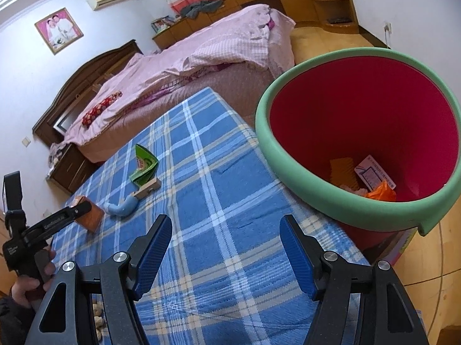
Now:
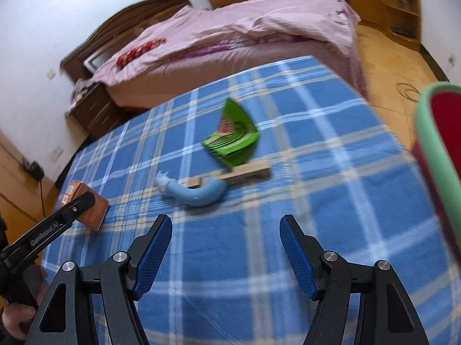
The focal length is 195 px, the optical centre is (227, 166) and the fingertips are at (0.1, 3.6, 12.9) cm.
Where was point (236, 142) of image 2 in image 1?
[143, 171]
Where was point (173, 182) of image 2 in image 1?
[112, 205]
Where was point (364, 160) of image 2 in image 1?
[216, 158]
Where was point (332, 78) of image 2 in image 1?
[214, 102]
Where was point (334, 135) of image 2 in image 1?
[200, 148]
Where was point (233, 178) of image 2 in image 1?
[140, 194]
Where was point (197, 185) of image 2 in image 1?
[123, 203]
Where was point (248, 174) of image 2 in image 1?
[147, 189]
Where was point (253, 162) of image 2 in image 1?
[150, 181]
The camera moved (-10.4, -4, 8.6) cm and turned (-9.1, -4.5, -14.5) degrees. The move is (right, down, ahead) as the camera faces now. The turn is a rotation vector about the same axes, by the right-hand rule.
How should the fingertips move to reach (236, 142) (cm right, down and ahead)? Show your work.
Match in image 1: (143, 171)
Lens distortion: too large to triangulate
Depth by eye ≈ 18.8 cm
Right of the camera = (x − centre x) × depth ÷ focal length = (236 − 227) × 18.8 ÷ 195 = 0.9 cm
Down from the camera = (y − centre y) × depth ÷ focal length = (142 − 166) × 18.8 ÷ 195 = -2.3 cm
From the fingertips = (right, down, depth) − fingertips = (0.9, -2.3, 18.8) − (0.1, 3.6, 12.9) = (0.8, -5.9, 5.9) cm
Between the fingers? no
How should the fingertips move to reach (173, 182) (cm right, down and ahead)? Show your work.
Match in image 1: (112, 205)
Lens distortion: too large to triangulate
Depth by eye ≈ 17.2 cm
Right of the camera = (x − centre x) × depth ÷ focal length = (173 − 227) × 17.2 ÷ 195 = -4.8 cm
Down from the camera = (y − centre y) × depth ÷ focal length = (182 − 166) × 17.2 ÷ 195 = 1.4 cm
From the fingertips = (right, down, depth) − fingertips = (-4.8, 1.4, 17.2) − (0.1, 3.6, 12.9) = (-4.9, -2.2, 4.3) cm
Between the fingers? no
